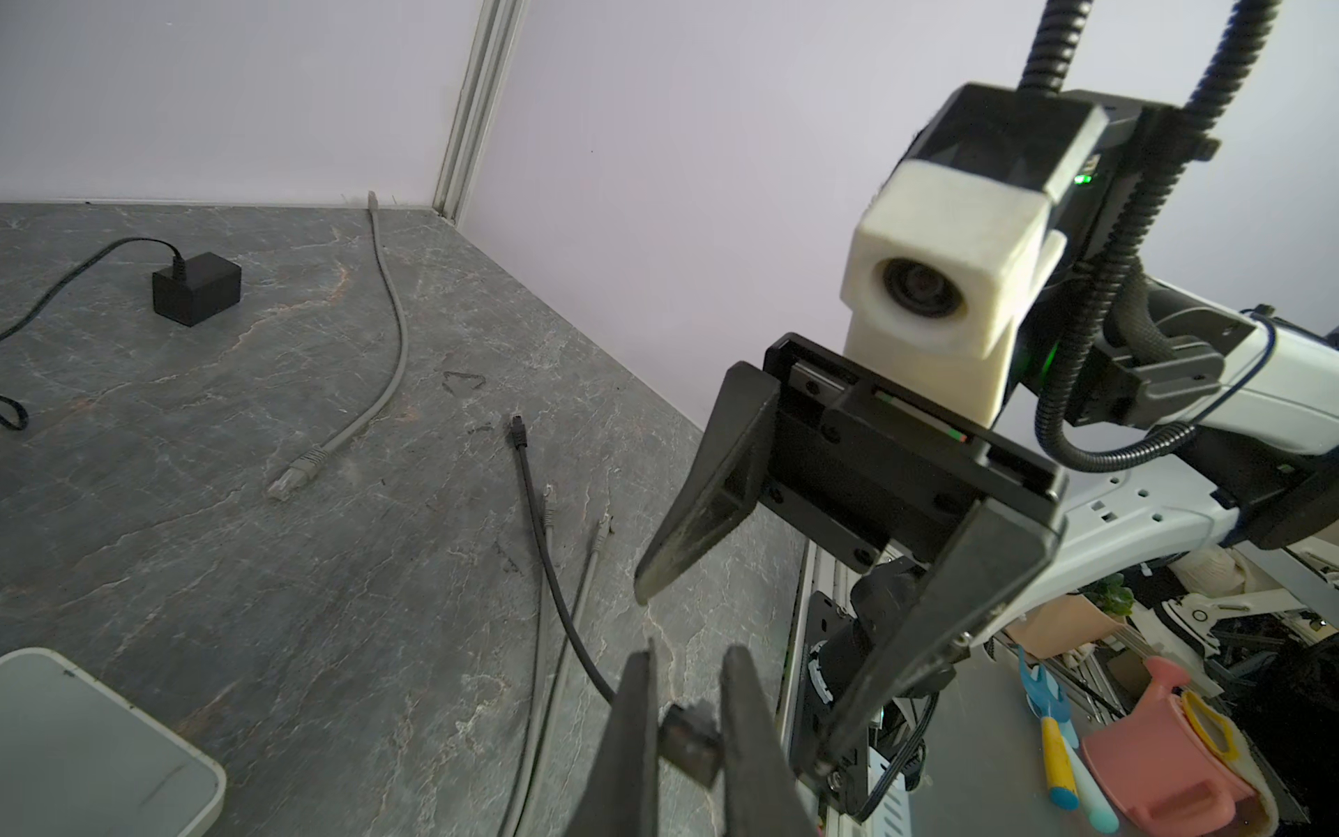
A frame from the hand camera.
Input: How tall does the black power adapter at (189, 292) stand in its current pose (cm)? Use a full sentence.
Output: The black power adapter at (189, 292) stands 3.9 cm high.
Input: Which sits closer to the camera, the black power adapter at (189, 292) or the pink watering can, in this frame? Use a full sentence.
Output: In the depth comparison of the black power adapter at (189, 292) and the pink watering can, the closer one is the black power adapter.
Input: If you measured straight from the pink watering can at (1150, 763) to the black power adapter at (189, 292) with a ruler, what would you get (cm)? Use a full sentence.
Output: The distance of the pink watering can at (1150, 763) from the black power adapter at (189, 292) is about 103.1 cm.
